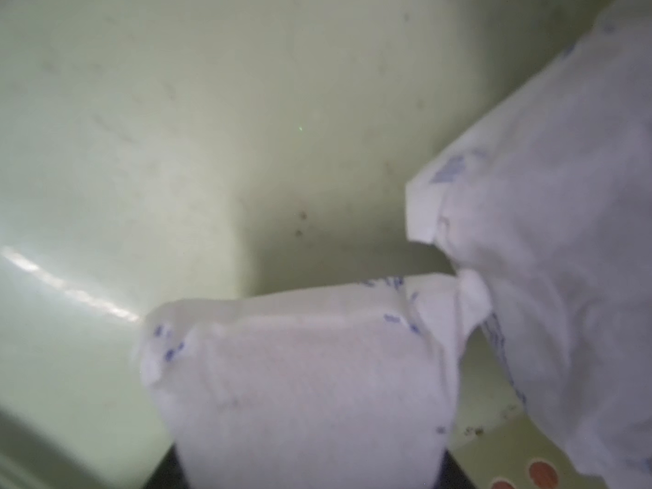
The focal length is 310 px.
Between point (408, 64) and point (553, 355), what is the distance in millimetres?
74

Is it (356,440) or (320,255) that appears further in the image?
(320,255)

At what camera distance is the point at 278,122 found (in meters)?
0.08

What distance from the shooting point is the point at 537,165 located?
71mm

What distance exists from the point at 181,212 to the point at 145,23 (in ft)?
0.14

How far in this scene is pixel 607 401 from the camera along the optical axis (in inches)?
3.04

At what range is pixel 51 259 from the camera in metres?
0.08

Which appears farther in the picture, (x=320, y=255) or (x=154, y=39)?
(x=320, y=255)

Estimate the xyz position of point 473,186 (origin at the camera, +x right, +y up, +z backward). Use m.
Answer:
(0.035, 0.013, -0.079)

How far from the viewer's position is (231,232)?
0.09 meters

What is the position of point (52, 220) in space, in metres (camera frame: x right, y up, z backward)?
(-0.075, 0.006, -0.076)

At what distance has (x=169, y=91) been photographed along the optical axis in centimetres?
7.2

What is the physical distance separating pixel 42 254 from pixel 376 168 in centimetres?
9.8

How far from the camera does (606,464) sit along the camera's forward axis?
0.282 feet

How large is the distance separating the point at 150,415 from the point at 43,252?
0.07 meters

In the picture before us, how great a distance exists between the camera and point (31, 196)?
0.238 feet

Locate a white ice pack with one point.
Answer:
(306, 382)
